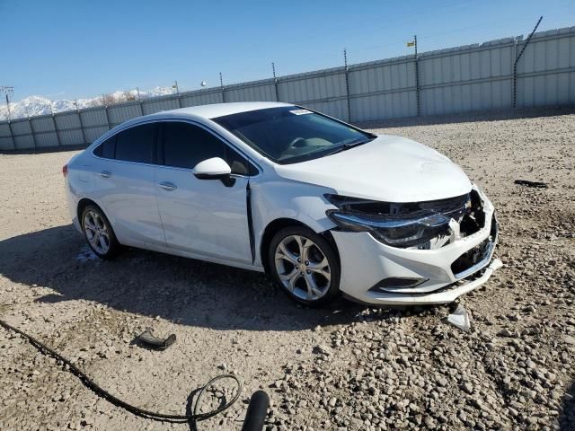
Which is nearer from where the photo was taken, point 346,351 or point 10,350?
point 346,351

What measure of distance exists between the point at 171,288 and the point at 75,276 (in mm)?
1495

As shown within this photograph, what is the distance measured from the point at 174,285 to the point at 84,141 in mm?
32496

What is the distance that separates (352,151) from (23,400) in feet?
10.4

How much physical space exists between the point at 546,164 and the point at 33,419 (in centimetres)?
804

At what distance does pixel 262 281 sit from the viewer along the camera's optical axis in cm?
460

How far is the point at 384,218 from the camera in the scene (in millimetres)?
3348

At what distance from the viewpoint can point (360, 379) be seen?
9.78ft

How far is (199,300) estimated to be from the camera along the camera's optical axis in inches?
175

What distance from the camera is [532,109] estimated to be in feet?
58.2

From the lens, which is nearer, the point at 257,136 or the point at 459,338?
the point at 459,338

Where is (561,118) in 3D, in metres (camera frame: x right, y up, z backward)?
(8.28, 2.91, -14.58)

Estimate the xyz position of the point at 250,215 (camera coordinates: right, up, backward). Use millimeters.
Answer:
(-308, -4, -3994)

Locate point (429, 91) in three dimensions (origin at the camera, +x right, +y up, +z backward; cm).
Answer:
(601, 525, -2039)

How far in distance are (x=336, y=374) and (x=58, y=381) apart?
2.03 metres

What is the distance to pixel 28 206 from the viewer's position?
33.4 feet

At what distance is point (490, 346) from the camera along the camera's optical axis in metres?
3.09

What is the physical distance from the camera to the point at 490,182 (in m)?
7.40

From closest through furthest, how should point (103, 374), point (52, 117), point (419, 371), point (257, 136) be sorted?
point (419, 371) → point (103, 374) → point (257, 136) → point (52, 117)

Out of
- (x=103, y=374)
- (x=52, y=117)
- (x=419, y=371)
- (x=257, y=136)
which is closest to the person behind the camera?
(x=419, y=371)

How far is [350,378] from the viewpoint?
3.01 metres

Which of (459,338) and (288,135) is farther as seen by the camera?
(288,135)

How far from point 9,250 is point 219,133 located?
14.7ft
